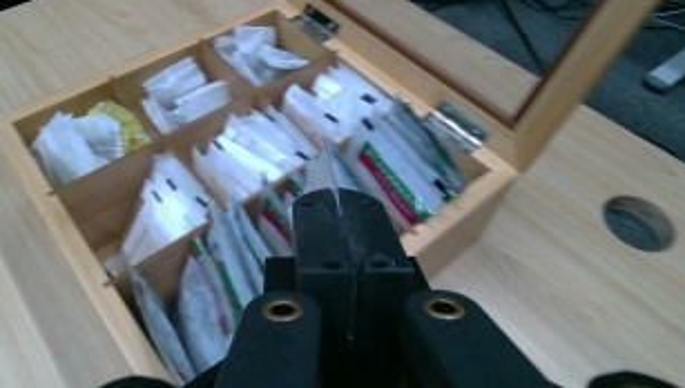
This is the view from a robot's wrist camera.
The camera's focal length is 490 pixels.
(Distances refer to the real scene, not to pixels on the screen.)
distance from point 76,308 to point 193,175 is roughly 12 centimeters
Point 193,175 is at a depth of 28 centimeters.
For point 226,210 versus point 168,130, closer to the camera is point 226,210.
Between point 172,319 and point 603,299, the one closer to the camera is point 172,319.
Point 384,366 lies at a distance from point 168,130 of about 25 centimeters.
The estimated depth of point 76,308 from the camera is 29 centimeters.
